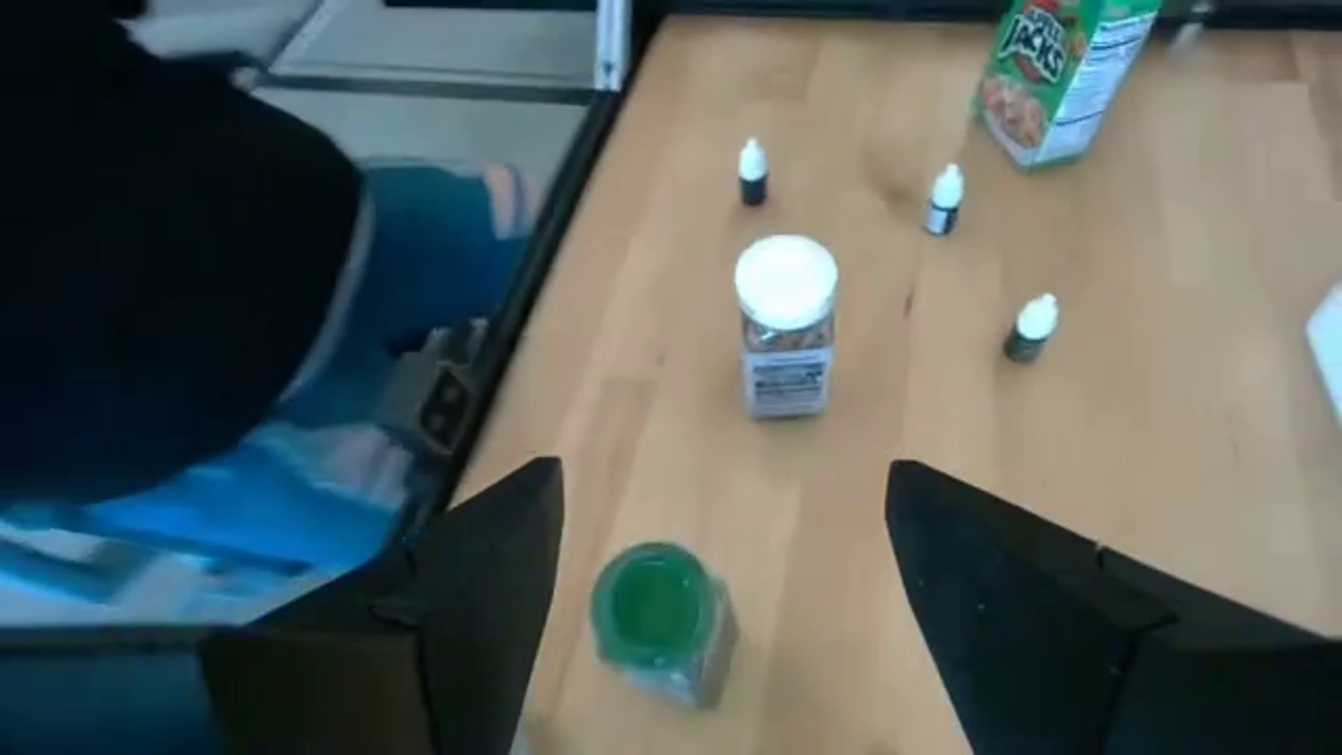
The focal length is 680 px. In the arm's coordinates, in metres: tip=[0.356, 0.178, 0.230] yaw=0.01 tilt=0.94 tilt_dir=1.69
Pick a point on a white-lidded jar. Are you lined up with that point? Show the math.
White-lidded jar: pixel (785, 265)
Where the gripper would land if lowered vertically: (773, 698)
Offset right in the image ≈ 0.022 m
Offset up in the image ≈ 0.162 m
Image right, in the arm's axes = (cos(yaw), sin(yaw)) = (cos(0.01), sin(0.01)) = (1.000, 0.010)
Image up, in the arm's axes = (-sin(yaw), cos(yaw)) = (-0.010, 1.000)
Move = offset right * image right + offset up * image up = 0.022 * (1.000, 0.010) + 0.162 * (-0.010, 1.000) = (0.020, 0.162) m
Goal = tip + move = (0.356, 0.178) + (0.020, 0.162) = (0.376, 0.340) m
Distance to move = sqrt(0.020^2 + 0.162^2) = 0.163 m
Lined up (within 0.02 m)? 0.163 >= 0.02, so no
